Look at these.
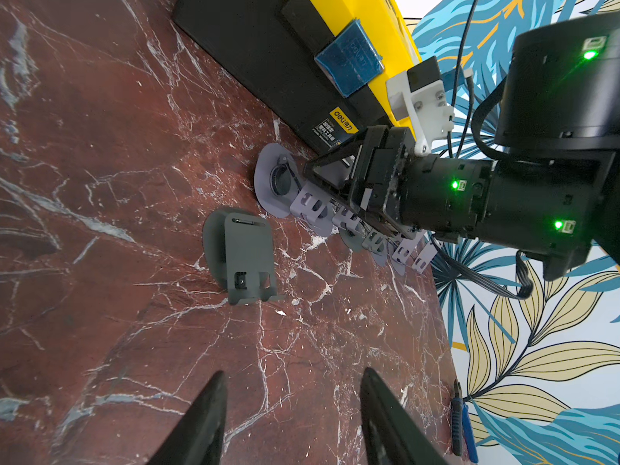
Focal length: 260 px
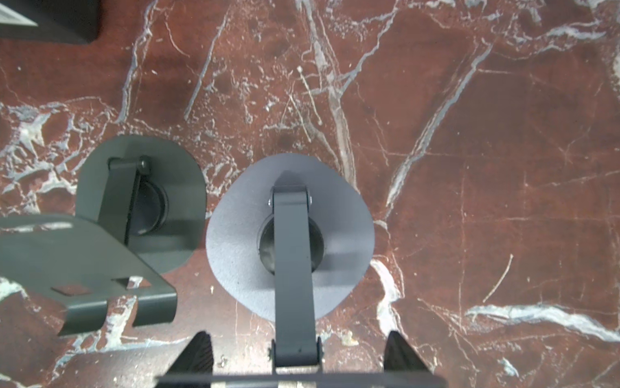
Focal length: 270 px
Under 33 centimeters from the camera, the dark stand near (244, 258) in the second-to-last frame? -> yes
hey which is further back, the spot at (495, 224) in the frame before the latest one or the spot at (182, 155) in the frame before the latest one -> the spot at (182, 155) in the frame before the latest one
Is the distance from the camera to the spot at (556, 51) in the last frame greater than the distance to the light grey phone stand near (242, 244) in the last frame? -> yes
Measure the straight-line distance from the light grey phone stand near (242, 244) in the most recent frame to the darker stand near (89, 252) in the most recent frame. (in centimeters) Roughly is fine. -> 6 centimeters
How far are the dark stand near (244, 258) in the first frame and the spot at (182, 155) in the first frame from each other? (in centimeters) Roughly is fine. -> 11 centimeters
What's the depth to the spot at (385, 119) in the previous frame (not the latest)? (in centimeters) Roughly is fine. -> 37 centimeters
